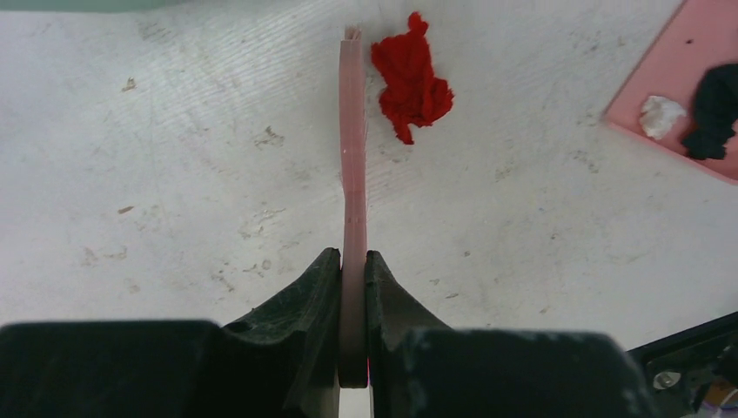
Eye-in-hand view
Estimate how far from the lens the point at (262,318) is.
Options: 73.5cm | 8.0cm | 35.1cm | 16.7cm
8.0cm

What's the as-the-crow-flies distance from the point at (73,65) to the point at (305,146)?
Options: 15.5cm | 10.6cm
15.5cm

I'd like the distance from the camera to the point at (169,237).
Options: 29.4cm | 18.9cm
29.4cm

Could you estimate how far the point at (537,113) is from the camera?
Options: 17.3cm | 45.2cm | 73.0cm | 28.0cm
28.0cm

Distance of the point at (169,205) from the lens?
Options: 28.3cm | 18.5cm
28.3cm

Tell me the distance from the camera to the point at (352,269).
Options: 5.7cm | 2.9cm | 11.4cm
11.4cm

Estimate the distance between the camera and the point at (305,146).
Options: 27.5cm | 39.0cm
27.5cm

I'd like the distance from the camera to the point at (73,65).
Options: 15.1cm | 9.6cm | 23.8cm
23.8cm

